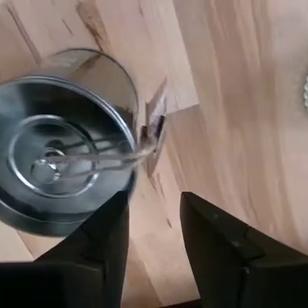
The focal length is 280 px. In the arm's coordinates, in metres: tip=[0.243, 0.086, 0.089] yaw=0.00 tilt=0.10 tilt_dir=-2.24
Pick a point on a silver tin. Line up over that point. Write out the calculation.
Silver tin: pixel (46, 166)
Spot straight below the gripper: (156, 121)
Error right in the image ≈ -0.049 m
Error up in the image ≈ 0.006 m (measured parallel to the ground, though from here the point appears below the landing spot)
Image right, in the arm's axes = (cos(yaw), sin(yaw)) = (cos(0.00), sin(0.00)) = (1.000, 0.000)
Image up, in the arm's axes = (-sin(yaw), cos(yaw)) = (0.000, 1.000)
Move = error right * image right + error up * image up = -0.049 * (1.000, 0.000) + 0.006 * (0.000, 1.000) = (-0.049, 0.006) m
New position = tip + move = (0.243, 0.086) + (-0.049, 0.006) = (0.194, 0.092) m
Distance to move = sqrt((-0.049)^2 + 0.006^2) = 0.049 m
Lined up already (within 0.02 m)? 0.049 >= 0.02, so no
